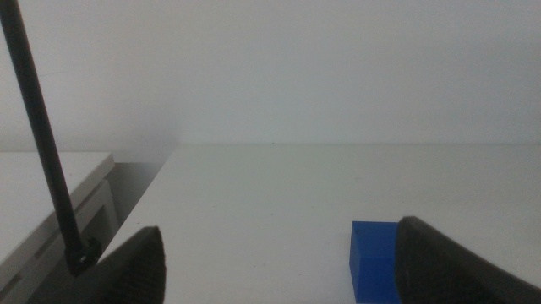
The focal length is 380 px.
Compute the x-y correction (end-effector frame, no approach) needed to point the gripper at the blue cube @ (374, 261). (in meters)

0.078 m to the right; 0.123 m down.

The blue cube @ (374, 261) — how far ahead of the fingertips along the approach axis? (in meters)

0.150 m.

